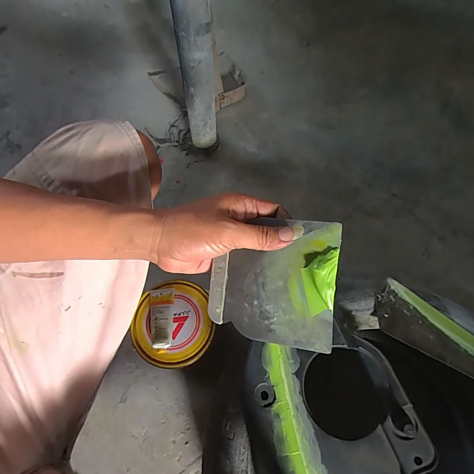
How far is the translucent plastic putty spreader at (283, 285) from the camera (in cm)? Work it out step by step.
Edges: (275, 218), (275, 343)
Physical size ≈ 12.0 cm
Size in pixels = 343 - 218 = 125 px
Focal length ≈ 290 px
Distance from the camera = focal length * physical size / size in pixels = 290 * 12.0 / 125 = 27.8 cm
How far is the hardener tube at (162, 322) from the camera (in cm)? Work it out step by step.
Edges: (161, 288), (161, 349)
Physical size ≈ 10.5 cm
Size in pixels = 349 - 288 = 61 px
Distance from the camera = focal length * physical size / size in pixels = 290 * 10.5 / 61 = 49.9 cm
